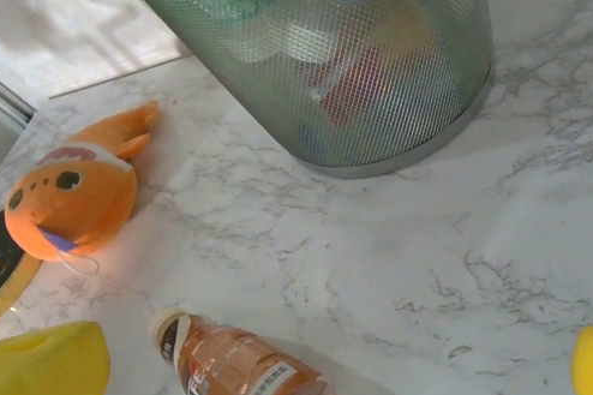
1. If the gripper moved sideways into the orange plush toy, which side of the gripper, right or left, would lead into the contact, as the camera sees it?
left
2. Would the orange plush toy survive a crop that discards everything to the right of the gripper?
yes
